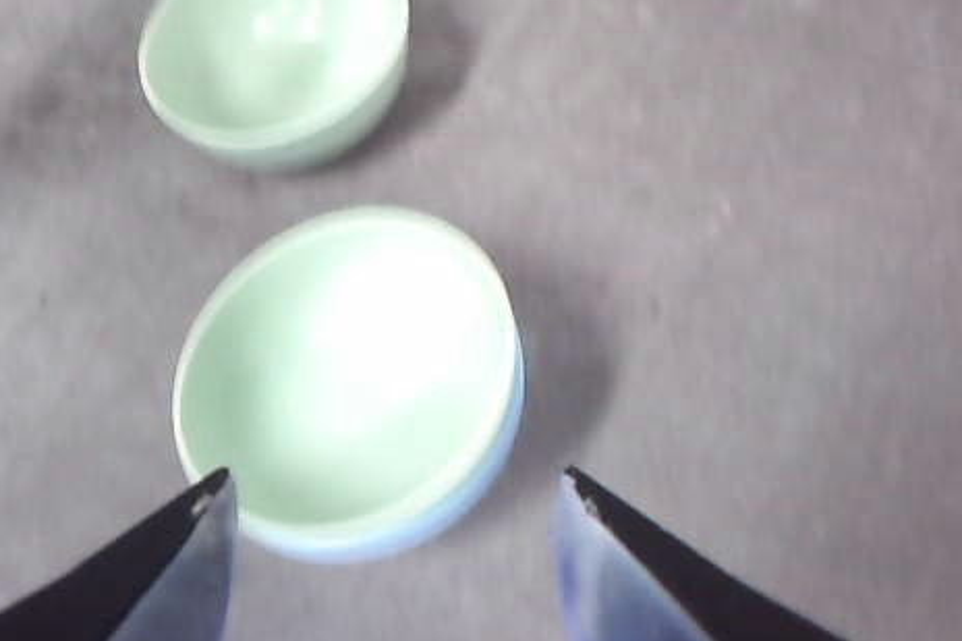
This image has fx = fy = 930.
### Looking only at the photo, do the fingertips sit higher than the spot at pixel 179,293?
No.

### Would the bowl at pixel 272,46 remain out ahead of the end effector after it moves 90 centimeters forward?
No.

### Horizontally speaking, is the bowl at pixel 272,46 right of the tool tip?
No.

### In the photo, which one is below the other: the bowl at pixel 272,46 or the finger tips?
The finger tips.

